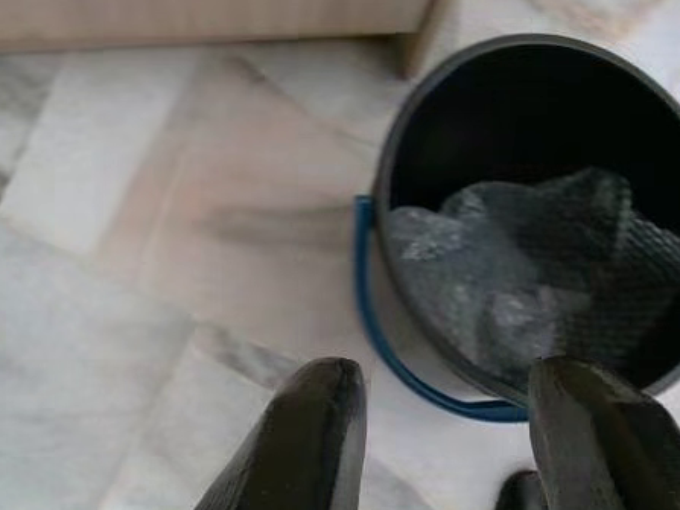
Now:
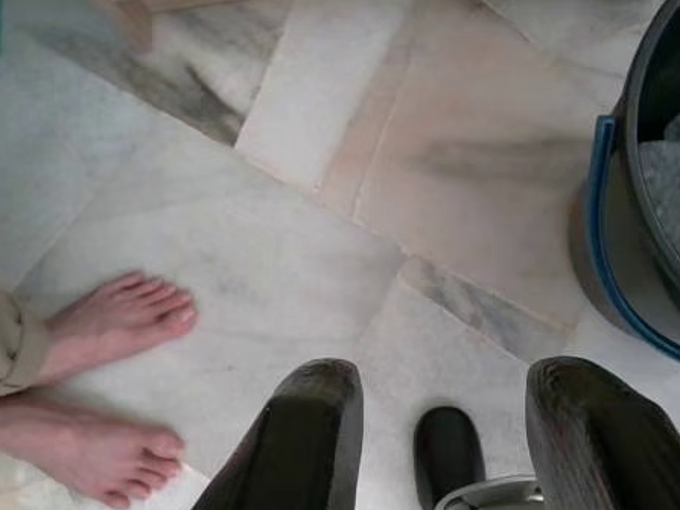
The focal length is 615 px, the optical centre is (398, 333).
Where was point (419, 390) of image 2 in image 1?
[217, 458]
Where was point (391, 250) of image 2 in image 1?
[180, 316]
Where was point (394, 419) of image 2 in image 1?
[193, 490]
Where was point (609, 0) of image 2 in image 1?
[380, 82]
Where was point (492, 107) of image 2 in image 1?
[277, 175]
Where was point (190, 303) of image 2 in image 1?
out of view
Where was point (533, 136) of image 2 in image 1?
[318, 203]
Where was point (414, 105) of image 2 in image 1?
[199, 171]
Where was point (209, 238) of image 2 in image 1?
out of view
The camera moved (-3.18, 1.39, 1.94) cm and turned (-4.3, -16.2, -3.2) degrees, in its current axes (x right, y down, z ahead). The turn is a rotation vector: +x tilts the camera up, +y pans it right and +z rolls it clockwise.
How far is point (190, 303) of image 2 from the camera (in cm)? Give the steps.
Match in image 1: out of view, so can't triangulate
Depth: about 66.7 cm
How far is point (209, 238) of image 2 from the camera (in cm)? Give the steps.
Match in image 1: out of view, so can't triangulate
Depth: about 67.7 cm
